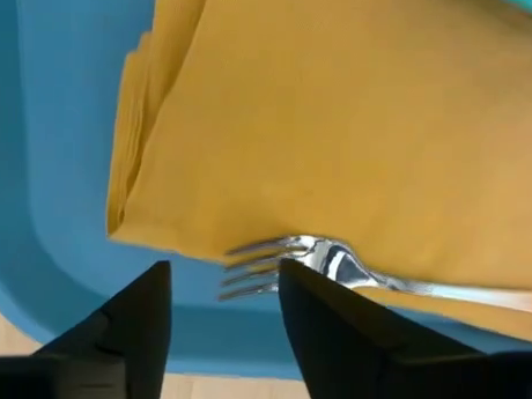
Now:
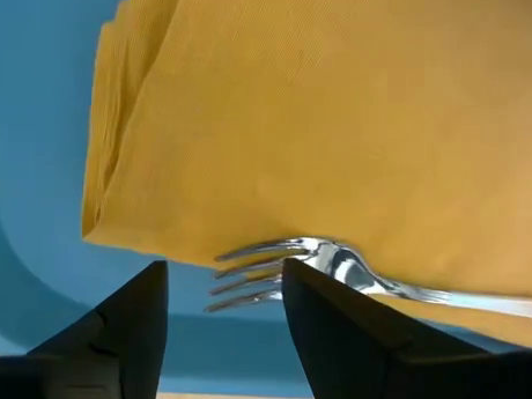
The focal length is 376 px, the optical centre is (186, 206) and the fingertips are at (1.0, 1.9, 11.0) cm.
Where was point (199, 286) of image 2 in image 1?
[209, 278]
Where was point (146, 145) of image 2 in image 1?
[164, 156]
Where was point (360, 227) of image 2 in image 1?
[352, 225]
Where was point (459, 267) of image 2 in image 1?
[444, 261]
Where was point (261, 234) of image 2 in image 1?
[265, 231]
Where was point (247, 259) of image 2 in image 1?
[252, 255]
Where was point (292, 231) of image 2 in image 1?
[292, 229]
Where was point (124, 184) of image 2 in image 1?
[144, 190]
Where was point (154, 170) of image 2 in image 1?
[170, 178]
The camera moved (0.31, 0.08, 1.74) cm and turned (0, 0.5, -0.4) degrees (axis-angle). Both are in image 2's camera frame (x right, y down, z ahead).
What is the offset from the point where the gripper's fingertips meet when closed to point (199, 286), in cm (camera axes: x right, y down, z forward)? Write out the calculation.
Match in image 1: (209, 278)
Lens distortion: small
Without the rotation = (209, 278) rotated by (0, -0.5, 0.4) degrees = (205, 278)
Shift in y = 278 - 286 = -8 px, too small to triangulate
Depth ~ 14.1 cm
Right of the camera = (x - centre x) * depth / focal length = (199 - 186) * 14.1 / 376 = 0.5 cm
Down from the camera = (y - centre y) * depth / focal length = (286 - 206) * 14.1 / 376 = 3.0 cm
From the fingertips = (right, down, depth) - fingertips = (0.5, 3.0, 14.1) - (1.0, 1.9, 11.0) = (-0.5, 1.1, 3.1) cm
Between the fingers? no
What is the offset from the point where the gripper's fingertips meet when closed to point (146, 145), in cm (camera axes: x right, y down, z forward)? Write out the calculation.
Match in image 1: (164, 156)
Lens distortion: small
Without the rotation = (164, 156) rotated by (0, -0.5, 0.4) degrees = (161, 156)
Shift in x = 161 - 146 = 15 px
Pixels from centre = 161 - 186 = -25 px
Depth = (focal length * move right - pixels from centre * move ahead) / shift = (376 * 0.31 - (-25) * 1.74) / 15 = (116.56 - (-43.5)) / 15 = 160.06 / 15 = 10.7 cm
Right of the camera = (x - centre x) * depth / focal length = (146 - 186) * 10.7 / 376 = -1.1 cm
Down from the camera = (y - centre y) * depth / focal length = (145 - 206) * 10.7 / 376 = -1.7 cm
From the fingertips = (right, down, depth) - fingertips = (-1.1, -1.7, 10.7) - (1.0, 1.9, 11.0) = (-2.1, -3.6, -0.3) cm
Between the fingers? no
